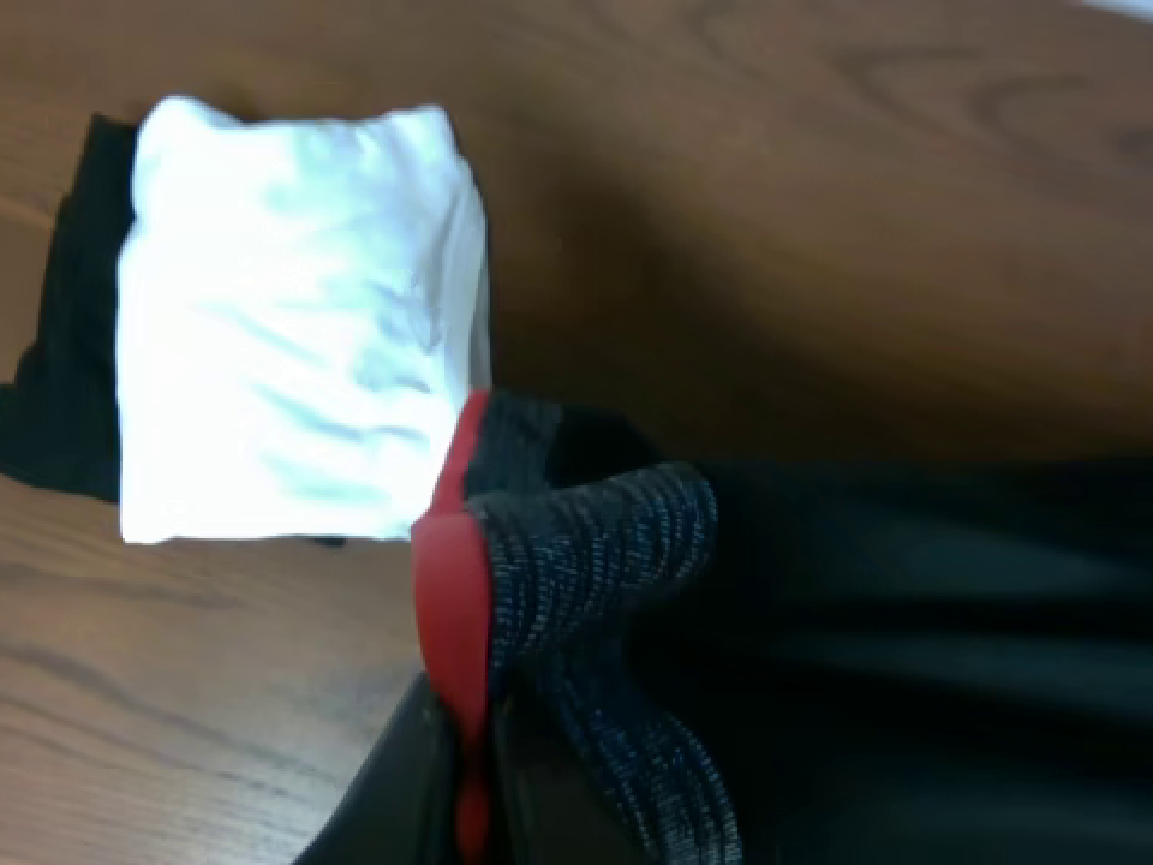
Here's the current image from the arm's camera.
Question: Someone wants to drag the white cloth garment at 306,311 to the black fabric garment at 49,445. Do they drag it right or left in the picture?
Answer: Left

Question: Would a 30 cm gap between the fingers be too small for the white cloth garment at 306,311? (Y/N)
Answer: N

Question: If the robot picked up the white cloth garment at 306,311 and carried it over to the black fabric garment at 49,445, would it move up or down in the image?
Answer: Down

